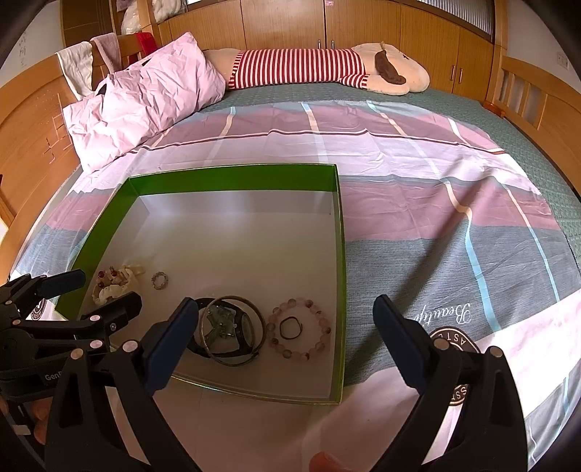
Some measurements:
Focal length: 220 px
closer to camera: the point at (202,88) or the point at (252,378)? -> point at (252,378)
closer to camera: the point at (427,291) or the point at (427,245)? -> point at (427,291)
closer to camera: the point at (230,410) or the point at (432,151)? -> point at (230,410)
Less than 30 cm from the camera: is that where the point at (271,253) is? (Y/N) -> Y
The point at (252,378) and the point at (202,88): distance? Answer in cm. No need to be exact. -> 76
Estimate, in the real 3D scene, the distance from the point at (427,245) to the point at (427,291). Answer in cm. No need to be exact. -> 7
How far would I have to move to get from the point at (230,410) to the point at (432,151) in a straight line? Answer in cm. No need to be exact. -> 53
